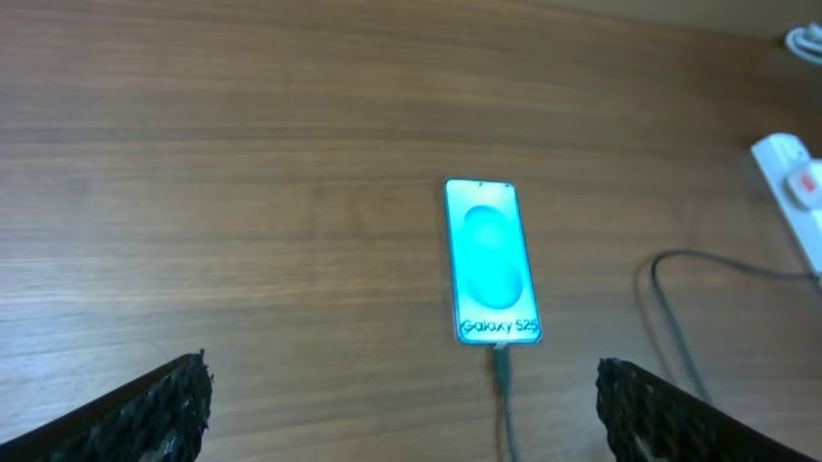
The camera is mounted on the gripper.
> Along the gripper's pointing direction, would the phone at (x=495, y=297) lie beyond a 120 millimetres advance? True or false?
True.
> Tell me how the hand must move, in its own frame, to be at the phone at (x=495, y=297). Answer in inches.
right: 2.7, down: 4.9 and forward: 8.3
